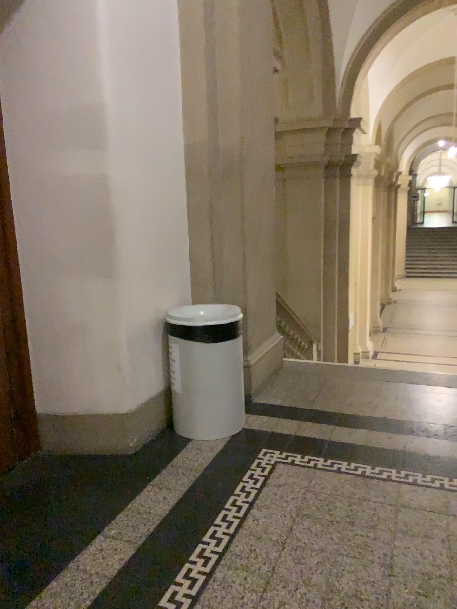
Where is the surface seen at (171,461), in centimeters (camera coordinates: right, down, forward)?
(-30, 87, 267)

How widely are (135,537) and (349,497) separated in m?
0.96

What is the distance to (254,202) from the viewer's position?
3568 mm

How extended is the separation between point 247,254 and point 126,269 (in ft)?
3.59

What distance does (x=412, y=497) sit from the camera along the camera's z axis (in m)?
2.26

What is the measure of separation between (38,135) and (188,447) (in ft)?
6.02

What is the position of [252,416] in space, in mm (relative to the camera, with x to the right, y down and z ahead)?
(159, 760, 3225)

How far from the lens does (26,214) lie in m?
2.60

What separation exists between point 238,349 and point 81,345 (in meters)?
0.90

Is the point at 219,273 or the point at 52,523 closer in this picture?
the point at 52,523

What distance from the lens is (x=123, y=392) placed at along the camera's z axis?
2752mm

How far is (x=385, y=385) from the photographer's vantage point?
3.68 m

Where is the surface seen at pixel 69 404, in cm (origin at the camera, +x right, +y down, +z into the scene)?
(-88, 59, 278)

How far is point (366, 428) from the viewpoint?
299cm

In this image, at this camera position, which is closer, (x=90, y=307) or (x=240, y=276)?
(x=90, y=307)

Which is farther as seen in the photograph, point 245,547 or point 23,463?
point 23,463

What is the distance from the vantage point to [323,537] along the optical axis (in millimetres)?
2004

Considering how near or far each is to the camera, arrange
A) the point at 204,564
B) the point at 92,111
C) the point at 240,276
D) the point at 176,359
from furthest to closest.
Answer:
the point at 240,276 → the point at 176,359 → the point at 92,111 → the point at 204,564

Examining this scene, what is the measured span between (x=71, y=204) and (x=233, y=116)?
1.24 m

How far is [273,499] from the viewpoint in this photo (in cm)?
228

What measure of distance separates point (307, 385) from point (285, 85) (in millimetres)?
2385

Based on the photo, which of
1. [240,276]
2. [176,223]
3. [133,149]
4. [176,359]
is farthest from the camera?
[240,276]

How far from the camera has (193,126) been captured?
123 inches
